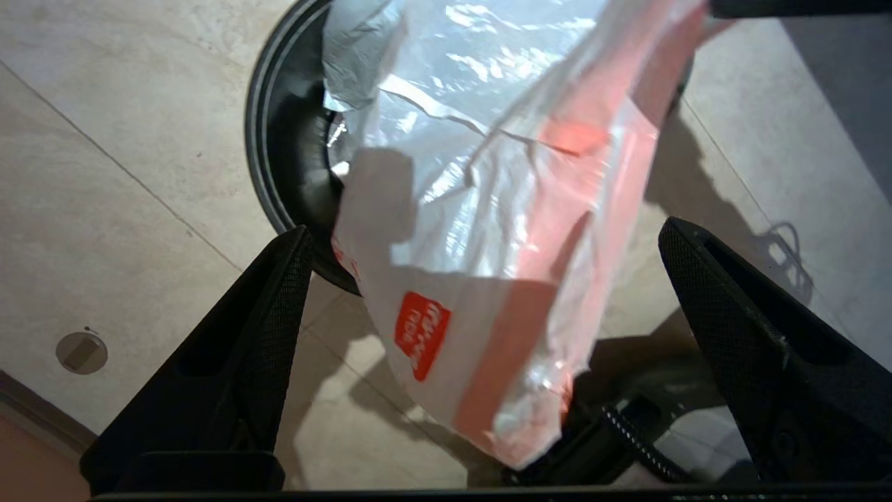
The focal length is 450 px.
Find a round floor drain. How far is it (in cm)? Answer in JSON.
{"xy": [81, 353], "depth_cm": 59.1}
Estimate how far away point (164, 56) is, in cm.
53.7
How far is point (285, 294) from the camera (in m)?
0.109
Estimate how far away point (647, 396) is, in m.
0.491
